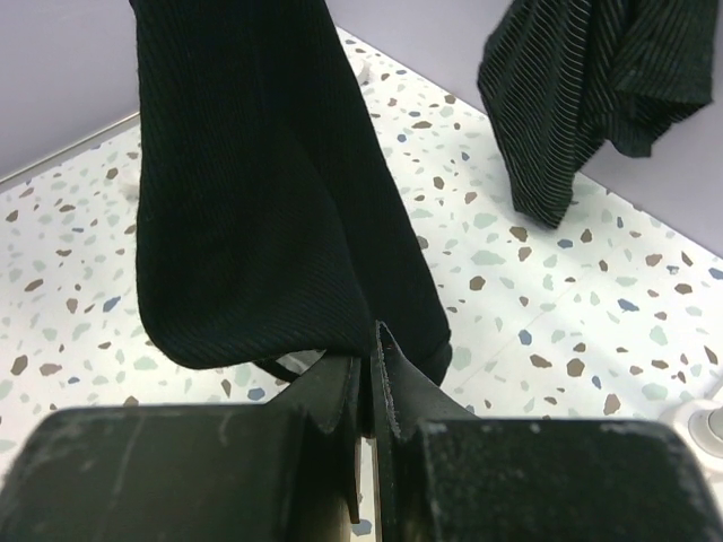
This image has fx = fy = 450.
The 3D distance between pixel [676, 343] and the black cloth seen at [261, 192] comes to 426mm.
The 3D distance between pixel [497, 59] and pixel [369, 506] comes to 389mm.
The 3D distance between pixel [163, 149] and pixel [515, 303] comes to 390mm.
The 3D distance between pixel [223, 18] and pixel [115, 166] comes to 578mm.
